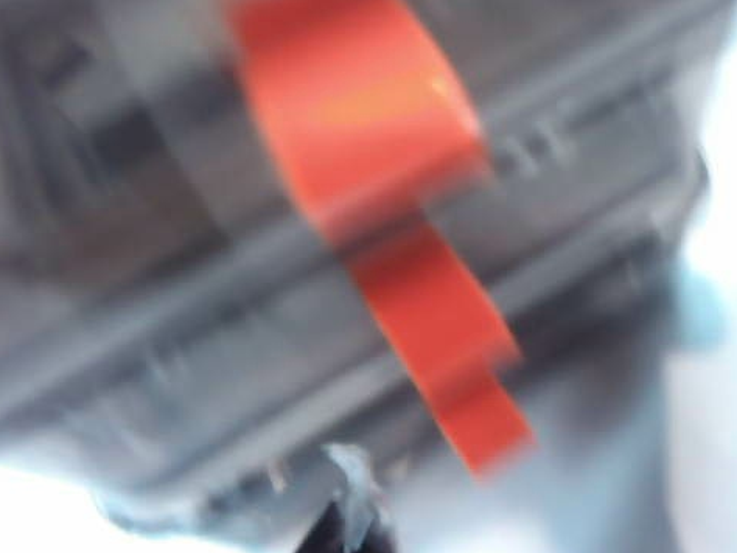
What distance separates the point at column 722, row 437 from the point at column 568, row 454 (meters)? 0.034 meters
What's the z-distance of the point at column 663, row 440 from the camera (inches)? 6.3 inches
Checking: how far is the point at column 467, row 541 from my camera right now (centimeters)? 16.0 centimeters
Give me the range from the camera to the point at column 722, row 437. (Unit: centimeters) 15.6 centimeters
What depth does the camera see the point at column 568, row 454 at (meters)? 0.163 meters
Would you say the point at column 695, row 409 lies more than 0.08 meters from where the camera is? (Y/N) Y
